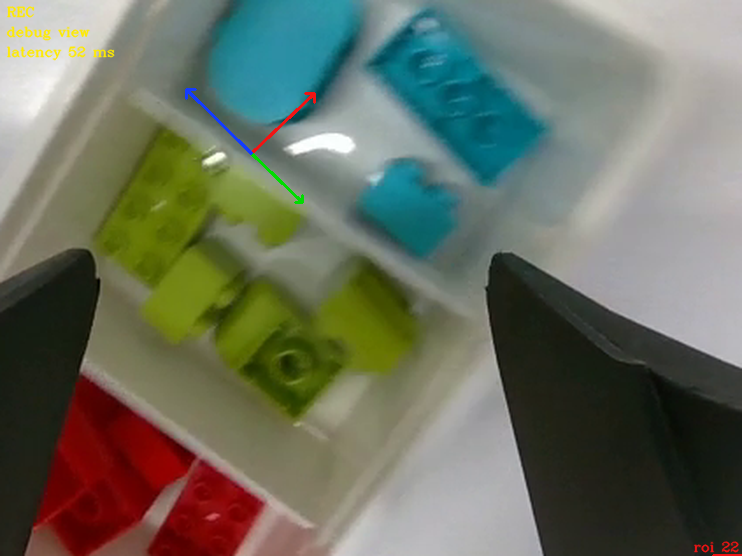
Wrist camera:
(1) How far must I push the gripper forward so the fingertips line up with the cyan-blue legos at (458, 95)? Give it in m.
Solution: about 0.101 metres
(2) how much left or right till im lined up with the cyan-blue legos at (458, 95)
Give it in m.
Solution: right: 0.056 metres
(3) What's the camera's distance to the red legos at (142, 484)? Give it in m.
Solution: about 0.259 metres
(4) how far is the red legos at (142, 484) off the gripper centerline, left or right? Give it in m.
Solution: left: 0.060 metres
